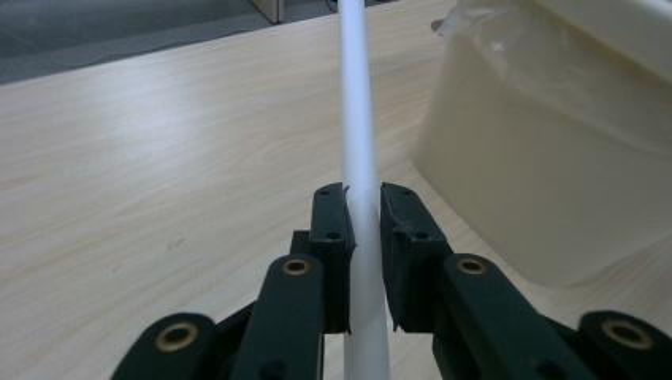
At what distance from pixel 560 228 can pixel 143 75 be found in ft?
1.083

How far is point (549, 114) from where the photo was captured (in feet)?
0.506

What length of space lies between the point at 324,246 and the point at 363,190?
2.9cm

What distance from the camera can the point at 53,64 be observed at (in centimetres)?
128.1

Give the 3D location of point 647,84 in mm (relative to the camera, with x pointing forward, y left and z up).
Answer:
(120, -110, 37)

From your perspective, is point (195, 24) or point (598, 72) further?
point (195, 24)

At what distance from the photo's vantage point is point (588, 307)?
0.207 metres

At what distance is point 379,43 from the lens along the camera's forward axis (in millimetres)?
369

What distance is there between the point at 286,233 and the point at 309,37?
0.239 m

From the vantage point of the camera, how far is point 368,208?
0.316 feet

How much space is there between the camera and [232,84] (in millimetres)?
300

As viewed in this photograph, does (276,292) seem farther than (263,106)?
No

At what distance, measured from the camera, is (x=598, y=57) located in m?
0.128

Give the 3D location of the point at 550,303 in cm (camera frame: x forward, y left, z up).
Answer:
(20.6, -13.0, -6.8)

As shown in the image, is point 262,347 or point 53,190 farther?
point 53,190

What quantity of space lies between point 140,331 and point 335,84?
0.241 meters

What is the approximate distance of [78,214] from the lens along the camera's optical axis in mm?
209
